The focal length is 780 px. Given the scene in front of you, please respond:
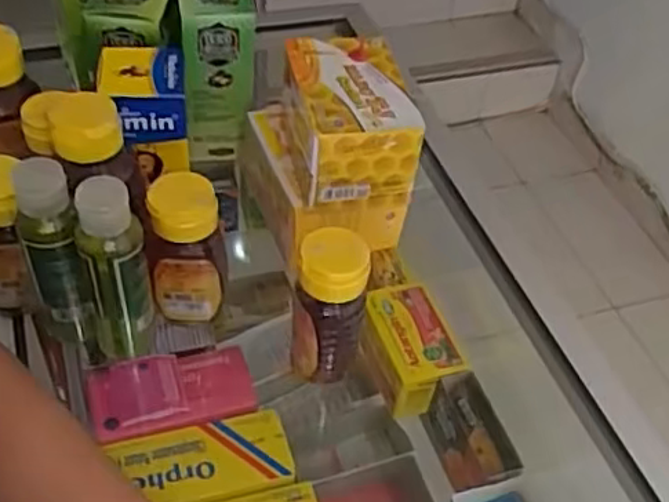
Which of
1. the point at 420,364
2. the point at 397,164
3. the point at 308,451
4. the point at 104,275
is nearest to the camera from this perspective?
the point at 104,275

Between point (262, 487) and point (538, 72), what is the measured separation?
182.5 cm

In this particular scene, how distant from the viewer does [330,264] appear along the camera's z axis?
1.366ft

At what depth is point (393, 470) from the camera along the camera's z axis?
871 mm

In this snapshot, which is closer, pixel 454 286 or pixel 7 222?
pixel 7 222

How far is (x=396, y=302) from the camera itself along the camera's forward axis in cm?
73.9

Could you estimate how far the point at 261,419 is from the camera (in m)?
0.646

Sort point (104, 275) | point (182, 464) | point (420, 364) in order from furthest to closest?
point (420, 364), point (182, 464), point (104, 275)

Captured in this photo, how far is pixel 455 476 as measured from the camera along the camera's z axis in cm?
67.0

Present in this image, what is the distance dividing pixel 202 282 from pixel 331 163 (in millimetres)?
107

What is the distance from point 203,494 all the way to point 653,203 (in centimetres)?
168.3

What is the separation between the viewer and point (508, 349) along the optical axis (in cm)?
180.9

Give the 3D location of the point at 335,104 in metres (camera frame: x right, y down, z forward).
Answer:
(0.001, -0.090, 0.487)

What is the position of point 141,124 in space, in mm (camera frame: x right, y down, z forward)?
(-123, -80, 502)

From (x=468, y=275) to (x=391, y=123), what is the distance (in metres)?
1.299

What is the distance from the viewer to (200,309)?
0.497 meters

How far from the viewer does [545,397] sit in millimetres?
1791

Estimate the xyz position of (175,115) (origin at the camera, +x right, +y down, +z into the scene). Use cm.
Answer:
(-10.0, -8.5, 49.6)

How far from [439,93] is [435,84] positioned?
25 millimetres

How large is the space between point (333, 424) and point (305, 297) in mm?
524

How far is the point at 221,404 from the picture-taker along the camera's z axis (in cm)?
65.6

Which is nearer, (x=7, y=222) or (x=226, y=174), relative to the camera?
(x=7, y=222)

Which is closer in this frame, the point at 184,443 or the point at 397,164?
the point at 397,164
